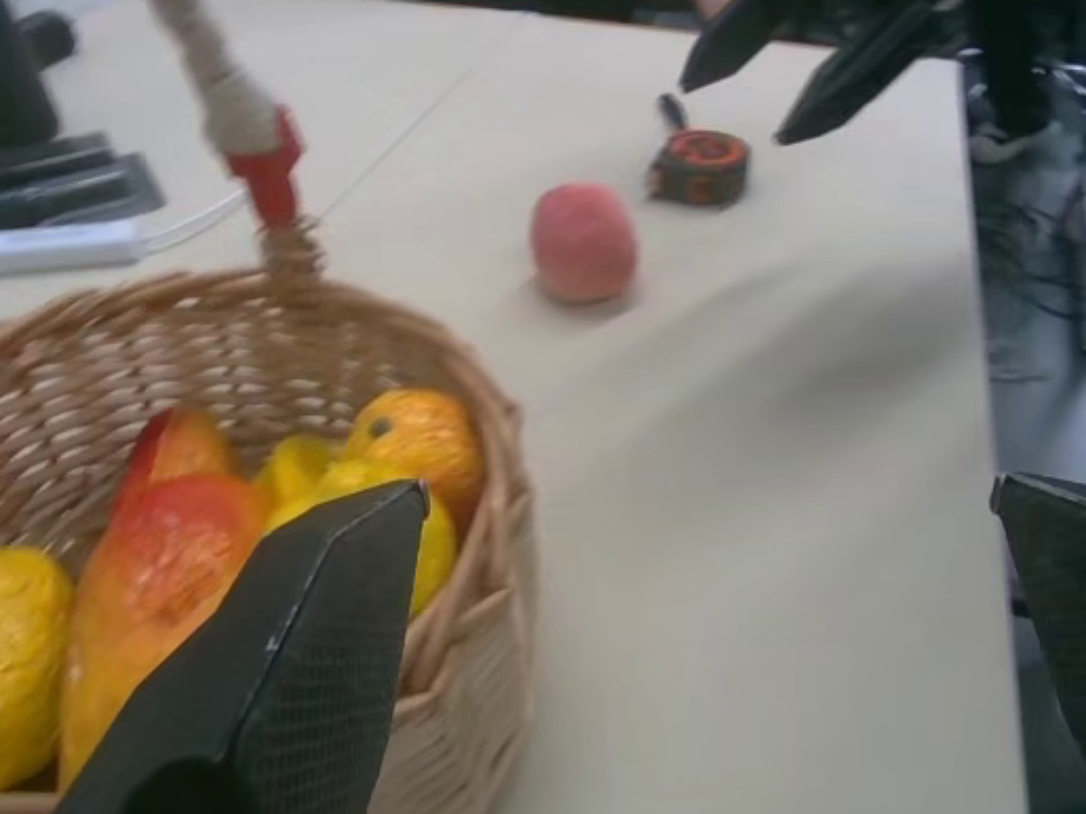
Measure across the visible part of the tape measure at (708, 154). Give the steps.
Physical size ≈ 5.4 cm
Edges: (662, 147), (748, 160)
Size in pixels = √((748 − 662)² + (160 − 147)²) = 87 px
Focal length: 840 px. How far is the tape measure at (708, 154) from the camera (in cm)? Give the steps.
Distance = focal length × physical size / size in pixels = 840 × 5.4 / 87 = 52.1 cm
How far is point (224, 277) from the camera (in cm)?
28.1
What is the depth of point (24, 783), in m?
0.23
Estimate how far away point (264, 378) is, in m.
0.30
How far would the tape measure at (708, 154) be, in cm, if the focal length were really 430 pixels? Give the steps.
Distance = focal length × physical size / size in pixels = 430 × 5.4 / 87 = 26.7 cm
